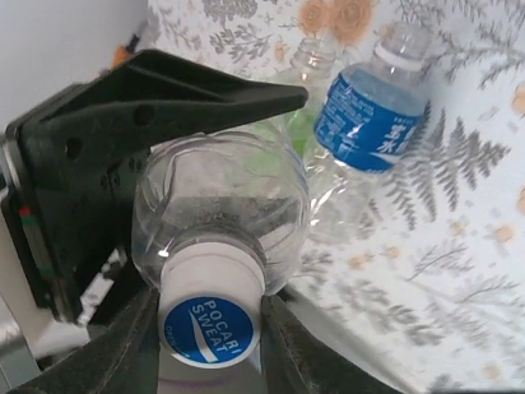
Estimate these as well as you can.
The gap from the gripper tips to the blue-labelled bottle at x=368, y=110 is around 0.22 m.
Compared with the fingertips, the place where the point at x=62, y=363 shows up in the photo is lower.
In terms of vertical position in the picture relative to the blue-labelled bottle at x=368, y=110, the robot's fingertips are further down.
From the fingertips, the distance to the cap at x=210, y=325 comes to 0.04 m.
